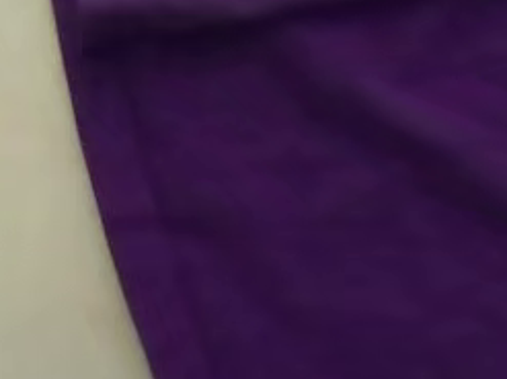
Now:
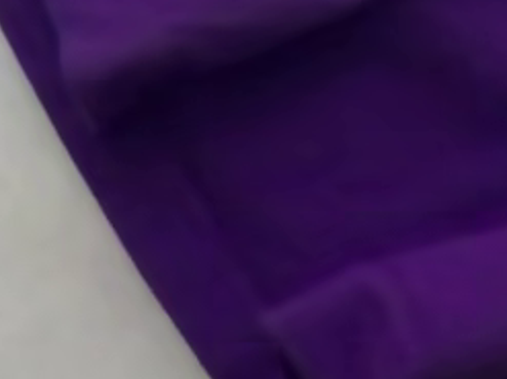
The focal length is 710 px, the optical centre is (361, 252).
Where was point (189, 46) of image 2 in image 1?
[148, 15]
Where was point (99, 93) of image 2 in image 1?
[88, 26]
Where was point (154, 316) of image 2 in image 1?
[73, 172]
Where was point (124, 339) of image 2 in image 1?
[49, 180]
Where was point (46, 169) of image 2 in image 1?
[40, 67]
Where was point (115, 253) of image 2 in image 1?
[64, 127]
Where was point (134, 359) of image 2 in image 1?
[51, 195]
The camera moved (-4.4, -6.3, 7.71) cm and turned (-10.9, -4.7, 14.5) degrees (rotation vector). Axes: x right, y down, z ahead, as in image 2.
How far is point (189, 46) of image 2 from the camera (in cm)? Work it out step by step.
Match in image 1: (148, 15)
Lens distortion: too large to triangulate
Depth by eye ≈ 14.3 cm
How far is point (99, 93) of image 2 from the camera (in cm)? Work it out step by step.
Match in image 1: (88, 26)
Lens distortion: too large to triangulate
Depth by eye ≈ 14.2 cm
